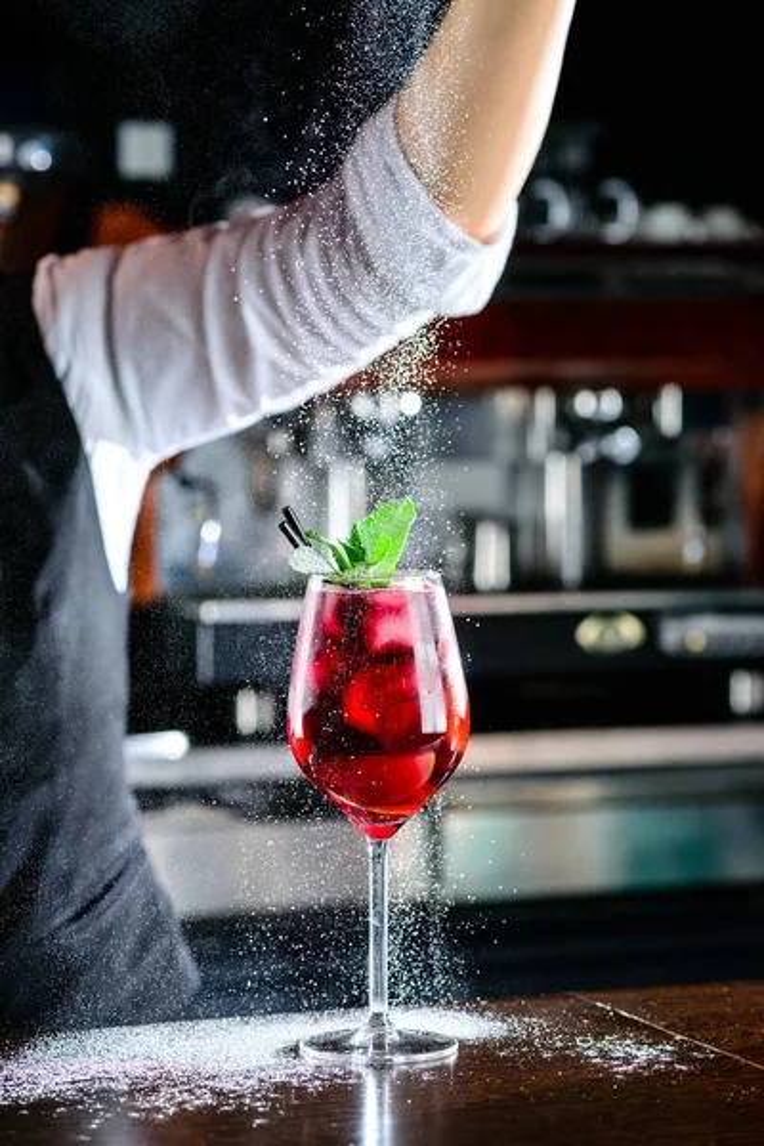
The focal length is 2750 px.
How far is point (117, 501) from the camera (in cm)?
157.7
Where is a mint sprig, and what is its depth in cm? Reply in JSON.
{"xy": [360, 549], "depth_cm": 126.7}
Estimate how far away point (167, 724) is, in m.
1.540
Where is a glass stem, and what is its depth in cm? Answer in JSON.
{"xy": [377, 933], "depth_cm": 125.2}
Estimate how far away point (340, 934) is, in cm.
151.4
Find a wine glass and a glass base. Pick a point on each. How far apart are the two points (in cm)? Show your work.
Wine glass: at (379, 751), depth ≈ 123.9 cm
Glass base: at (379, 1047), depth ≈ 123.3 cm
Offset across the image ≈ 13.3 cm
Depth offset = 123.9 - 123.3 = 0.6 cm
Straight-line distance = √(offset across the image² + depth offset²) = √(13.3² + 0.6²) = 13.3 cm
